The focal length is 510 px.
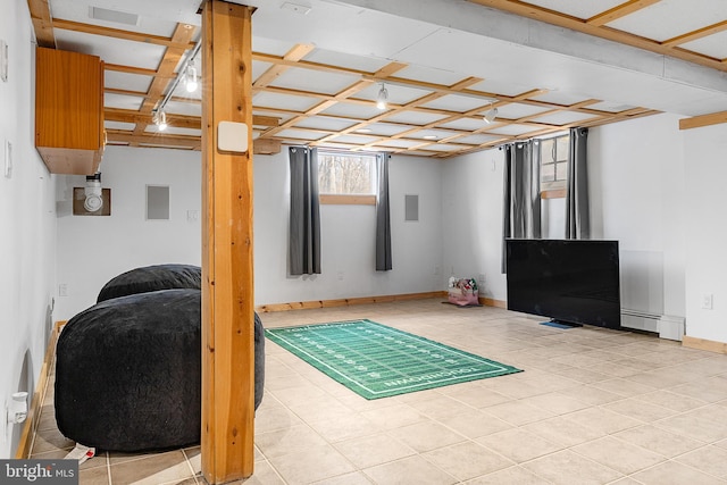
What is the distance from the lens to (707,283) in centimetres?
505

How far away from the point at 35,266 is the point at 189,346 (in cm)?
158

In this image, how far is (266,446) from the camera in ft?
9.58

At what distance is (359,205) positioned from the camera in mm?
8430

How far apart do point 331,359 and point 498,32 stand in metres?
3.19

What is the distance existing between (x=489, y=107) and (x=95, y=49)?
364 cm

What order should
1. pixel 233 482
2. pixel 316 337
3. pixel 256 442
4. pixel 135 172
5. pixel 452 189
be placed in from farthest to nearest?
1. pixel 452 189
2. pixel 135 172
3. pixel 316 337
4. pixel 256 442
5. pixel 233 482

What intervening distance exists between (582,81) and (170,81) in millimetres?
3374

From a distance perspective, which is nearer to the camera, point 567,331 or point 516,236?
point 567,331

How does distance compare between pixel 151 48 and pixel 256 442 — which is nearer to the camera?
pixel 256 442

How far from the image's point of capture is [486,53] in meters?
3.29

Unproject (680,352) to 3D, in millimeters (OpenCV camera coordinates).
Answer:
(3091, 1073, 4953)

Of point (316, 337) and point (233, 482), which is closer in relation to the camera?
point (233, 482)

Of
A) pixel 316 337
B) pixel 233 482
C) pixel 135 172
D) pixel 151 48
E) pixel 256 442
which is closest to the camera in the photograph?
pixel 233 482

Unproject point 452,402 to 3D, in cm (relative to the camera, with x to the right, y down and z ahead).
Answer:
(63, 114, 362)

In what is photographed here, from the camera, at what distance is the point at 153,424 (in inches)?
109

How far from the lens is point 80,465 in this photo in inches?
105

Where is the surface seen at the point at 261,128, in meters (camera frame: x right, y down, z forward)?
(-1.28, -1.43, 6.41)

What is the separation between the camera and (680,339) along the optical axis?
5.40m

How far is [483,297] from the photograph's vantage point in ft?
26.8

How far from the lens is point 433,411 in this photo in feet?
11.3

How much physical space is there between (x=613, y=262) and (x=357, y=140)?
3782 mm

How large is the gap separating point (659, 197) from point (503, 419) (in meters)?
3.81
